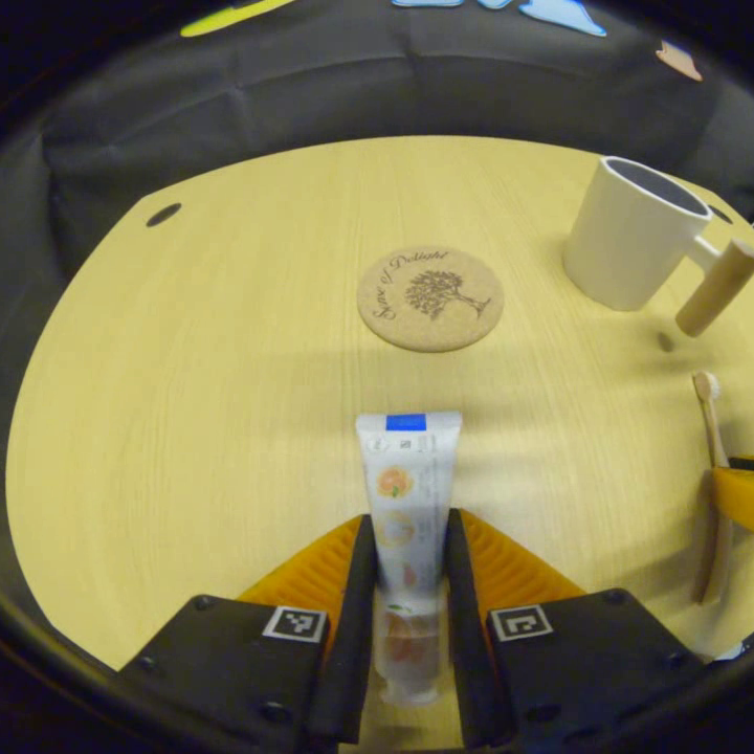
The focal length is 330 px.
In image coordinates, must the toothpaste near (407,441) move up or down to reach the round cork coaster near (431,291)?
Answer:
up
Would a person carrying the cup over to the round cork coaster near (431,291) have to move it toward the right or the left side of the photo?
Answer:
left
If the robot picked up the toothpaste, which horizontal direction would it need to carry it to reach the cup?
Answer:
right
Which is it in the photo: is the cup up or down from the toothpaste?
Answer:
up
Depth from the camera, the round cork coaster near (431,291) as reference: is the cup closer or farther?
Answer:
closer
